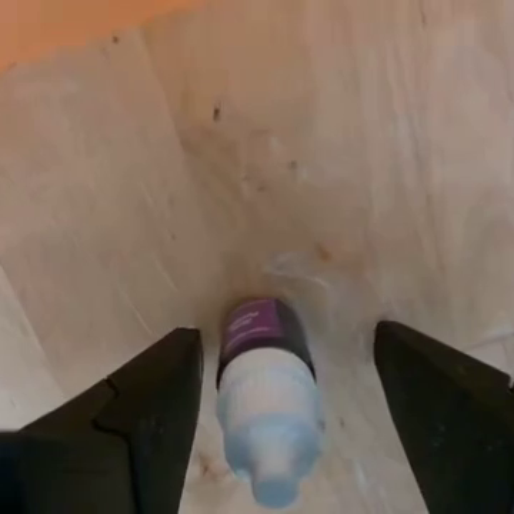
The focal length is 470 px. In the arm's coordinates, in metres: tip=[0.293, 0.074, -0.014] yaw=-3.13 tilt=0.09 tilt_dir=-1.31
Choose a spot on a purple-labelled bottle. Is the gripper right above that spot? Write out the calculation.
Purple-labelled bottle: pixel (263, 393)
Where the gripper would land: (290, 337)
Gap right in the image: about -0.007 m
Gap up in the image: about 0.007 m, ignoring height (the point only appears below the landing spot because of the viewpoint)
Image right, in the arm's axes = (cos(yaw), sin(yaw)) = (cos(-3.13), sin(-3.13)) = (-1.000, -0.012)
Image up, in the arm's axes = (-sin(yaw), cos(yaw)) = (0.012, -1.000)
Move = gap right * image right + gap up * image up = -0.007 * (-1.000, -0.012) + 0.007 * (0.012, -1.000) = (0.007, -0.007) m
Goal = tip + move = (0.293, 0.074) + (0.007, -0.007) = (0.300, 0.067) m
Length of the move = sqrt(0.007^2 + (-0.007)^2) = 0.010 m
Lined up (within 0.02 m)? 0.010 < 0.02, so yes
